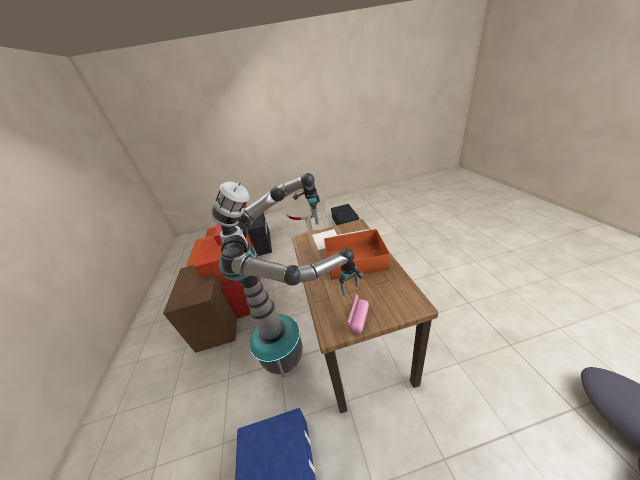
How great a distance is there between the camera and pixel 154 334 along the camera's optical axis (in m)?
2.355

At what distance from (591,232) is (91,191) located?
526.2 centimetres

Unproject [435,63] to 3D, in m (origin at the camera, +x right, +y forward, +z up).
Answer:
(1.684, 3.493, 2.574)

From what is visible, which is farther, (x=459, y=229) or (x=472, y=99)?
(x=472, y=99)

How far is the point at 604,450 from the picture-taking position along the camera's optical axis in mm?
1255

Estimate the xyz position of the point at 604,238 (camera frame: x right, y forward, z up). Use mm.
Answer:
(2929, 2466, 15)

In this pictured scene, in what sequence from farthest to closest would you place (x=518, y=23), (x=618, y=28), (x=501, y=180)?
(x=501, y=180) → (x=518, y=23) → (x=618, y=28)

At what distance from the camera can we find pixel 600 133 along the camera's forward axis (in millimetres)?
2483

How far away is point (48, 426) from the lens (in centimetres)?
157.4

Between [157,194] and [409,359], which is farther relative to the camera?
[157,194]

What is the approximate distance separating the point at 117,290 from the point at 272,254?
163.6cm

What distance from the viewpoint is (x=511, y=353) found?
5.606 ft

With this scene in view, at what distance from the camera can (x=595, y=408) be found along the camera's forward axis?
4.376 feet

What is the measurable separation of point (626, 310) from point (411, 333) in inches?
63.69

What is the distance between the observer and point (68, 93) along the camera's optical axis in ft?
8.169

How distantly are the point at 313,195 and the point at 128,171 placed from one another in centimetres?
320.6

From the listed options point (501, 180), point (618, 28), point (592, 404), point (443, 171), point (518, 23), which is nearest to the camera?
point (592, 404)

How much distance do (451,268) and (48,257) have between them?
3.508 metres

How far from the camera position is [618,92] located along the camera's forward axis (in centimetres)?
228.6

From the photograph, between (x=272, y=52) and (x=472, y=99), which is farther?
(x=472, y=99)

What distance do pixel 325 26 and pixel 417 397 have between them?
399.8 cm

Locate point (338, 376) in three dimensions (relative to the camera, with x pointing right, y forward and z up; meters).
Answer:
(0.100, 1.301, -0.741)

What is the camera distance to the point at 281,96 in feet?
10.728
